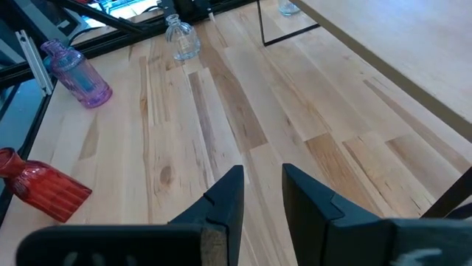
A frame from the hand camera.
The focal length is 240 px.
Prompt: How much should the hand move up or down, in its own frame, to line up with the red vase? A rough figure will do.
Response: Should be 113 millimetres down.

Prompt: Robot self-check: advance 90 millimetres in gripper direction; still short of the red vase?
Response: Yes.

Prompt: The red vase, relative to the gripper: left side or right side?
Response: Confirmed: left.

